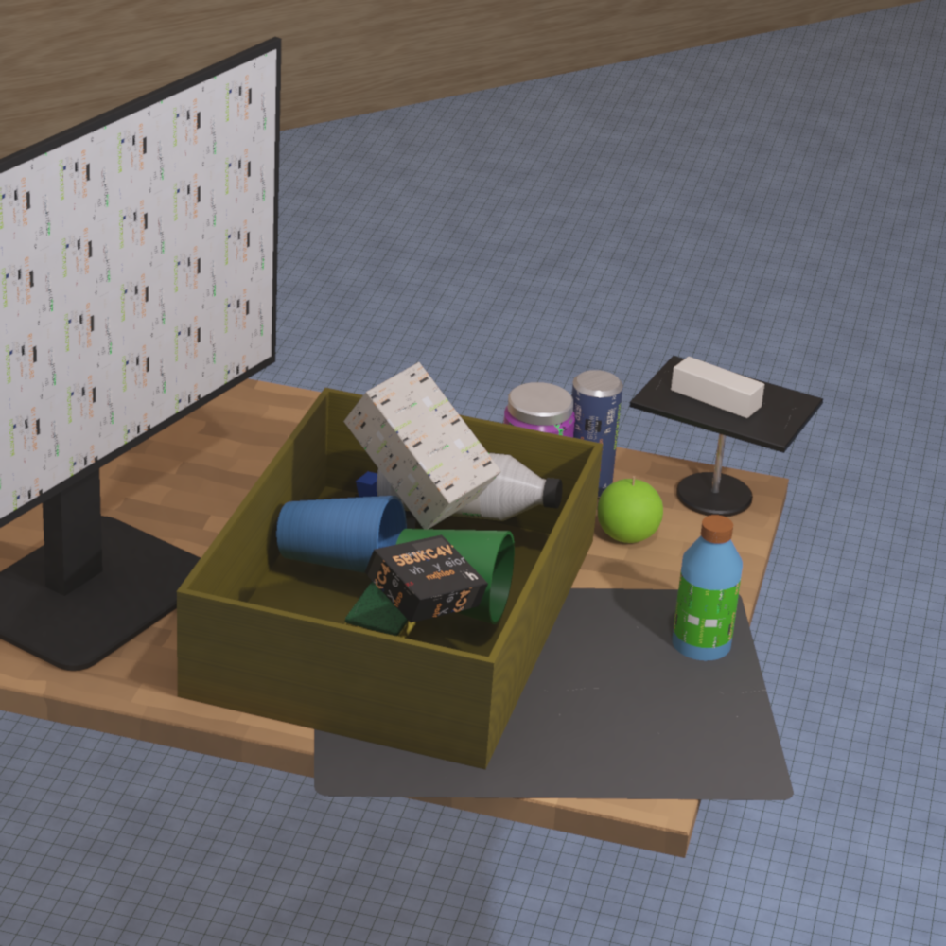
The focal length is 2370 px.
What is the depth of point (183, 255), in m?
2.278
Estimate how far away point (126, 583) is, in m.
2.349
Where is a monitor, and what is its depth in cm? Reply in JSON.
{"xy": [127, 331], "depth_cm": 224.3}
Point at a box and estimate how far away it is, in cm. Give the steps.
Pixel: (426, 578)
Edge pixels: (380, 589), (471, 566)
Apparent size = sqrt((471 - 380)^2 + (589 - 566)^2) = 94 px
Actual size: about 9.1 cm
Depth = focal length * actual size / apparent size = 2370 * 9.1 / 94 = 229.4 cm
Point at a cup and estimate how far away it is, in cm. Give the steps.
Pixel: (340, 530)
Edge pixels: (277, 540), (400, 532)
Apparent size = sqrt((400 - 277)^2 + (540 - 532)^2) = 123 px
Actual size: about 12.5 cm
Depth = focal length * actual size / apparent size = 2370 * 12.5 / 123 = 240.9 cm
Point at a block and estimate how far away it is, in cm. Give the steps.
Pixel: (717, 387)
Edge pixels: (673, 371), (761, 403)
Apparent size = sqrt((761 - 673)^2 + (403 - 371)^2) = 94 px
Actual size: about 9.8 cm
Depth = focal length * actual size / apparent size = 2370 * 9.8 / 94 = 247.1 cm
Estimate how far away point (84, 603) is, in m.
2.316
